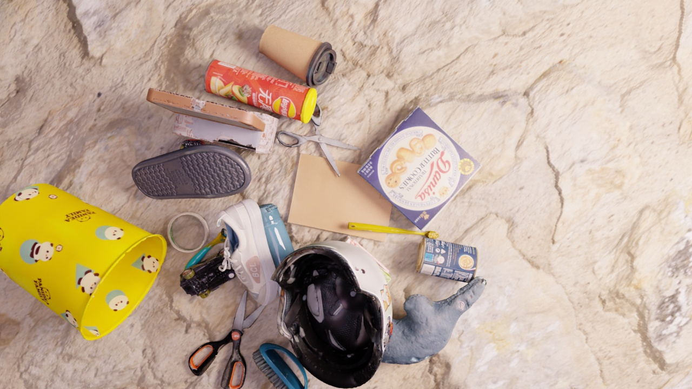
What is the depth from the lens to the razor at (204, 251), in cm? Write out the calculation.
Edges: (185, 270), (225, 232)
Real size parallel to the image plane ≈ 11.5 cm
Size in pixels = √((225 − 185)² + (270 − 232)²) = 55 px
Focal length ≈ 500 px
Distance from the camera = focal length × real size / size in pixels = 500 × 11.5 / 55 = 104.5 cm
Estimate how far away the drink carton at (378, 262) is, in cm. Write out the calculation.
Edges: (347, 236), (391, 279)
Real size parallel to the image plane ≈ 12.6 cm
Size in pixels = √((391 − 347)² + (279 − 236)²) = 62 px
Distance from the camera = focal length × real size / size in pixels = 500 × 12.6 / 62 = 101.6 cm
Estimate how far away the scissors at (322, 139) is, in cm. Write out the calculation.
Edges: (316, 103), (358, 150)
Real size parallel to the image plane ≈ 13.0 cm
Size in pixels = √((358 − 316)² + (150 − 103)²) = 63 px
Distance from the camera = focal length × real size / size in pixels = 500 × 13.0 / 63 = 103.2 cm
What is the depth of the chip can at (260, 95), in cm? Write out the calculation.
Edges: (205, 75), (315, 107)
Real size parallel to the image plane ≈ 22.8 cm
Size in pixels = √((315 − 205)² + (107 − 75)²) = 115 px
Distance from the camera = focal length × real size / size in pixels = 500 × 22.8 / 115 = 99.1 cm
